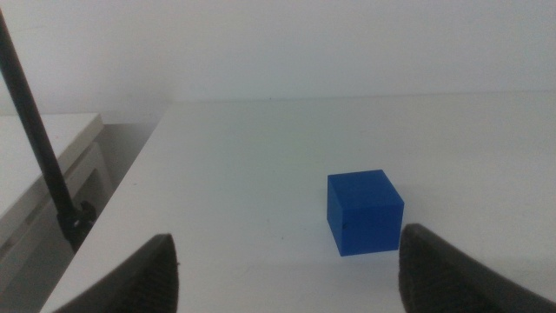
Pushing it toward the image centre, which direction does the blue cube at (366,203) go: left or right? Left.
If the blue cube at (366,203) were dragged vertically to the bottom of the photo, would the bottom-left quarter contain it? No.
